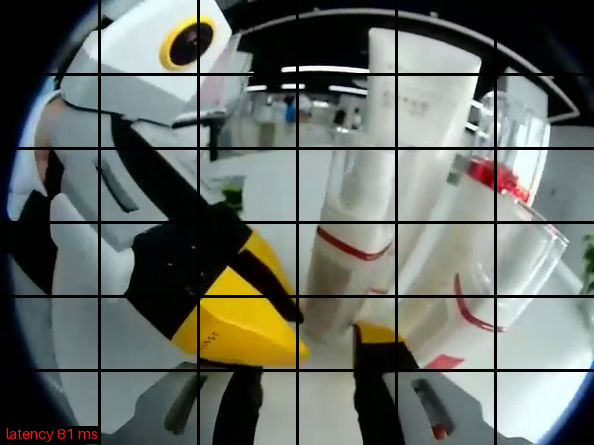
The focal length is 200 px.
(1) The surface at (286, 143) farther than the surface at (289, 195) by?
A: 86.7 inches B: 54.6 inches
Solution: A
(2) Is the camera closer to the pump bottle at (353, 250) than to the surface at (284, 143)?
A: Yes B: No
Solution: A
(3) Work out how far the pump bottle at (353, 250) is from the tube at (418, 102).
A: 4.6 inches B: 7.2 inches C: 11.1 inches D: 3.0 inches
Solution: D
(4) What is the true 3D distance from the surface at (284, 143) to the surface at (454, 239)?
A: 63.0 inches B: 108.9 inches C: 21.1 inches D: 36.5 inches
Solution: B
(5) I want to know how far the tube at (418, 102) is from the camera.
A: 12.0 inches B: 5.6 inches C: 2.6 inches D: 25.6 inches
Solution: C
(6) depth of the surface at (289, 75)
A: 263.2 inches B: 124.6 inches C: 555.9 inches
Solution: B
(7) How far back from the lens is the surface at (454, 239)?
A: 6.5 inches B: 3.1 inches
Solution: B
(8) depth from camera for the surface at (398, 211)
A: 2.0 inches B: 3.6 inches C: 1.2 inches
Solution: B
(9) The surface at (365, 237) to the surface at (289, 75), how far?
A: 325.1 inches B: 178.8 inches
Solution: B
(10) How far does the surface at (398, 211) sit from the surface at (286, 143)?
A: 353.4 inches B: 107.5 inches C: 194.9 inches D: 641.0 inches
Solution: B
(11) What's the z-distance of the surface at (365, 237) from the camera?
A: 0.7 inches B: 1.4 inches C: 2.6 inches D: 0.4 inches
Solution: C
